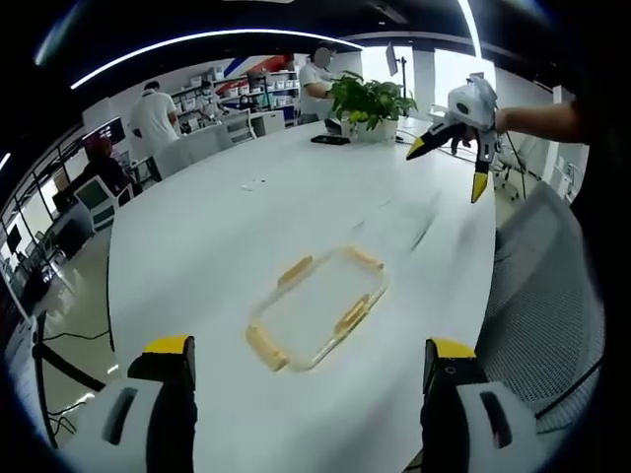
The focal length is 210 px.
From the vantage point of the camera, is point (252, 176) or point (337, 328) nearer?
point (337, 328)

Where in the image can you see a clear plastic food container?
(317, 308)

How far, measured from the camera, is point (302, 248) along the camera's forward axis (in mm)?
344

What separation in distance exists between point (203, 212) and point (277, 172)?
0.830ft

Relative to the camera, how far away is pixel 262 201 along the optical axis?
47.8 centimetres

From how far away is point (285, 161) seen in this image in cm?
68.9

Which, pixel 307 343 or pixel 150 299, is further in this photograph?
pixel 150 299

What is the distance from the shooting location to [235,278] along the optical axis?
0.305 meters

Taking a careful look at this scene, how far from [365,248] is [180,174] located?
34.68 inches

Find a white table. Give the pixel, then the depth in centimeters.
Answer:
(217,227), 41.6 centimeters

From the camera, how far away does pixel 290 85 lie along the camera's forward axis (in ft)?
15.750

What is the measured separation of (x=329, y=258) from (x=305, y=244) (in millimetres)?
53

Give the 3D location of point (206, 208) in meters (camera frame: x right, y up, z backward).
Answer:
(-0.275, 0.092, -0.487)

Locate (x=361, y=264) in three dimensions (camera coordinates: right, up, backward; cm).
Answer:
(7.3, -3.1, -30.7)

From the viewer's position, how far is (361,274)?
292 millimetres

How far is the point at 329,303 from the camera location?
0.263m

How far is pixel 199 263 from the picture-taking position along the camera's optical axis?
336 millimetres

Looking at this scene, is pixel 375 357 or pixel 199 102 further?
pixel 199 102

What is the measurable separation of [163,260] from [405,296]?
44.5cm
